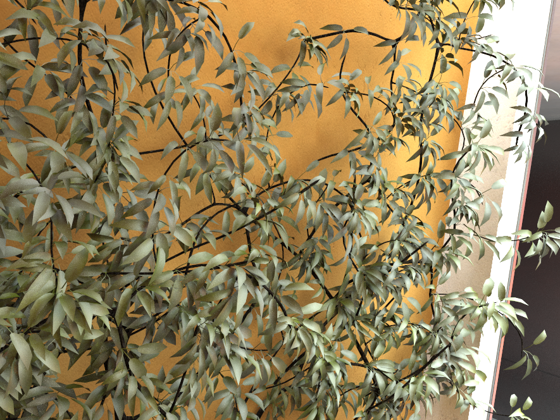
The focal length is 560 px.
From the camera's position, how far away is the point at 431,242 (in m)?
1.90

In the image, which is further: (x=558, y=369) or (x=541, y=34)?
(x=558, y=369)

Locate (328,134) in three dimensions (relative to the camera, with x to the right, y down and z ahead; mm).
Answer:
(174, -269, 2006)

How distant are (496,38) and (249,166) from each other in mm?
1120

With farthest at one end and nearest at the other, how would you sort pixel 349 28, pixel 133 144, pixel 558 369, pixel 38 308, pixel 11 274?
1. pixel 558 369
2. pixel 349 28
3. pixel 133 144
4. pixel 11 274
5. pixel 38 308

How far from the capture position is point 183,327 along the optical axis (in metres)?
1.37

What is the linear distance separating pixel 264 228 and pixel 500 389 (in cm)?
502

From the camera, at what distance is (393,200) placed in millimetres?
1932

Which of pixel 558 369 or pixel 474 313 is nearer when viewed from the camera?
pixel 474 313

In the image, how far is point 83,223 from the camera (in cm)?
140

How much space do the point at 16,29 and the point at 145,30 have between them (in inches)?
11.6

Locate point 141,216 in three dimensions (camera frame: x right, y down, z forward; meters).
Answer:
(-0.36, 0.02, 1.47)

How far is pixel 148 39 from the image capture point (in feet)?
4.38

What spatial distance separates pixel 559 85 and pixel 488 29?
2.47 m

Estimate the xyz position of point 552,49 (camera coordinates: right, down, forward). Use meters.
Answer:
(1.78, -1.05, 3.69)

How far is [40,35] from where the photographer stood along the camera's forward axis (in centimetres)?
147

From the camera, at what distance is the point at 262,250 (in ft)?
5.58

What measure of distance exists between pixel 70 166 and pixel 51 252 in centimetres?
49

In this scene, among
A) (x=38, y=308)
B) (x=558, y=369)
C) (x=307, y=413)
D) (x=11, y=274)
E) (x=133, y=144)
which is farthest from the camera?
(x=558, y=369)

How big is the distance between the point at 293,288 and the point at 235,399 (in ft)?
1.99

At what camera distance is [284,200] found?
4.69 ft

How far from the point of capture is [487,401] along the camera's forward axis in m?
2.21

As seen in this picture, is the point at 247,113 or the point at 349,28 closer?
the point at 247,113
